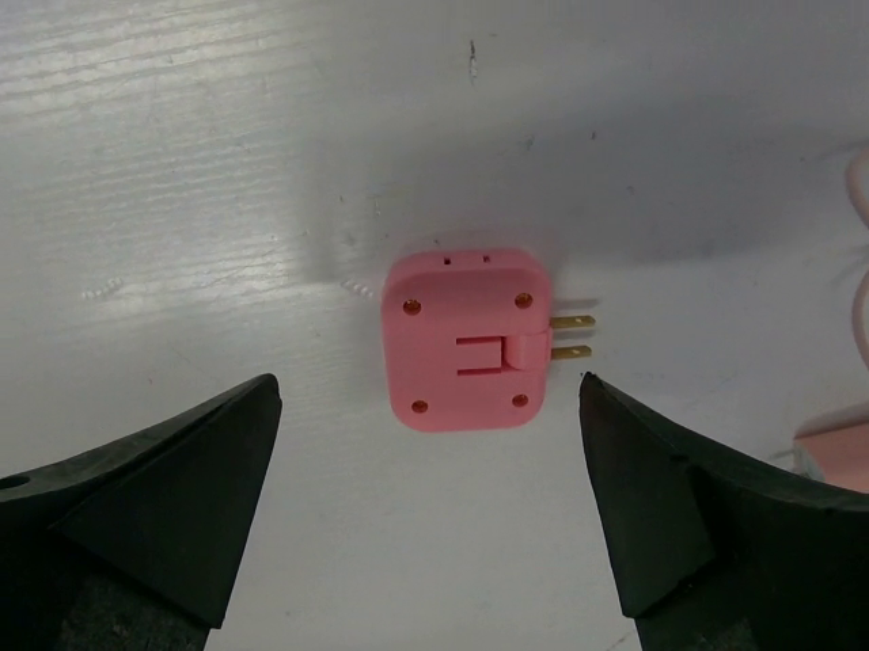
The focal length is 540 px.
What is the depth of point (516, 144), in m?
0.16
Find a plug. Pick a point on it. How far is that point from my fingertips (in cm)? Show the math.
Where the fingertips would meet: pixel (426, 389), depth ≈ 14.9 cm
Plug: pixel (466, 319), depth ≈ 17.4 cm
Ahead = object depth - fingertip depth = 17.4 - 14.9 = 2.5 cm
Right of the fingertips ≈ 1.2 cm
Down from the fingertips ≈ -2.0 cm
Distance = √(ahead² + right² + down²) = √(2.5² + 1.2² + (-2.0)²) = 3.4 cm
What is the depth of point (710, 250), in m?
0.18
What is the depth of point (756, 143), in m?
0.17
